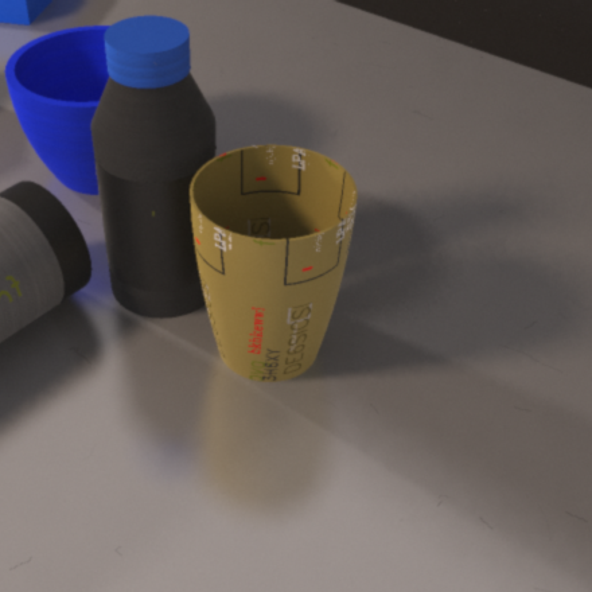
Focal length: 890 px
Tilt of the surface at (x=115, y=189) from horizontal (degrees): 90 degrees
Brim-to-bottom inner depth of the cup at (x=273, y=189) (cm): 7.3 cm
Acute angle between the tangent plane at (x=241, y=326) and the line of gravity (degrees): 8 degrees
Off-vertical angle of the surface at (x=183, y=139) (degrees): 25 degrees
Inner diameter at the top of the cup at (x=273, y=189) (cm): 5.6 cm
